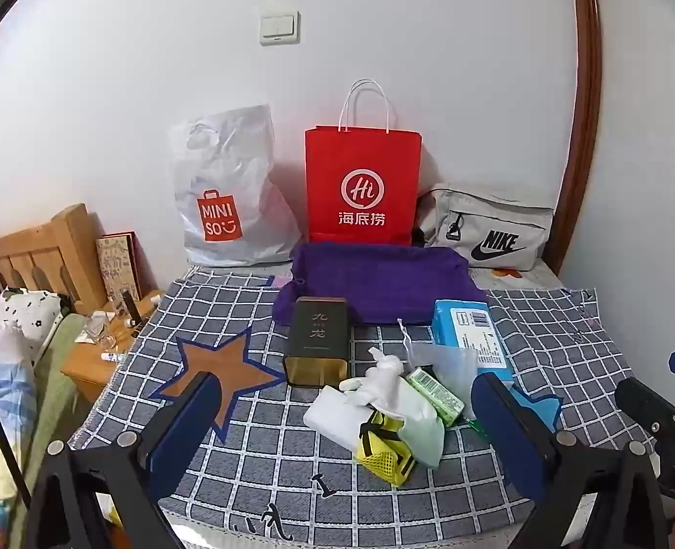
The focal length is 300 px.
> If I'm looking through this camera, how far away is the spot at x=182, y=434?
The camera is 7.2 centimetres from the spot at x=182, y=434.
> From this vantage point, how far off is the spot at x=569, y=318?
Roughly 48.9 centimetres.
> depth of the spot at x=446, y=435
It's 30.7 centimetres away.
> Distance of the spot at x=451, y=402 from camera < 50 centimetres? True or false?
true
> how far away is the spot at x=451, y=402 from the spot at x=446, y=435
The distance is about 5.6 centimetres.
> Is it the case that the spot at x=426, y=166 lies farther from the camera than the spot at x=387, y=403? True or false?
true
